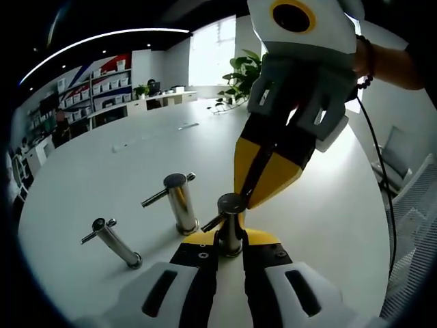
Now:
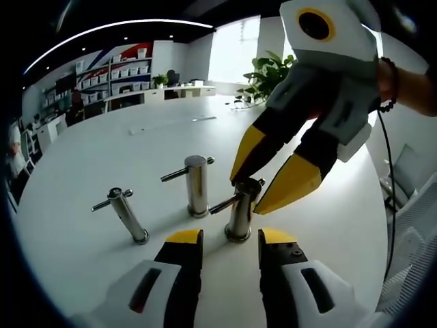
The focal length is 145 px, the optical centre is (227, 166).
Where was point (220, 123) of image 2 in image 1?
[205, 129]
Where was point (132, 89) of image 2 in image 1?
[115, 103]
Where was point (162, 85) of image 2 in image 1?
[143, 95]
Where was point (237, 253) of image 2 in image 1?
[233, 267]
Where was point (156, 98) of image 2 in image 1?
[138, 109]
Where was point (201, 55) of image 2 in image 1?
[179, 61]
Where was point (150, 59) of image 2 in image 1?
[130, 70]
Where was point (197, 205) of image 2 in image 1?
[185, 222]
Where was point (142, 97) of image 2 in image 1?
[125, 110]
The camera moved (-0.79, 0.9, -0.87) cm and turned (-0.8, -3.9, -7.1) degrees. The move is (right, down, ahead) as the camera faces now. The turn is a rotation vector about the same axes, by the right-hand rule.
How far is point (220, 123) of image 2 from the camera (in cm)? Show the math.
Match in image 1: (205, 129)
Lens distortion: small
Corrected for the turn = (205, 129) rotated by (0.8, 3.9, 7.1) degrees = (220, 125)
Parallax in y = 125 − 123 = 2 px, too small to triangulate
Depth ≈ 43.9 cm
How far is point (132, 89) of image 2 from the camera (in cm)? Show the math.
Match in image 1: (115, 103)
Lens distortion: too large to triangulate
Depth ≈ 343.4 cm
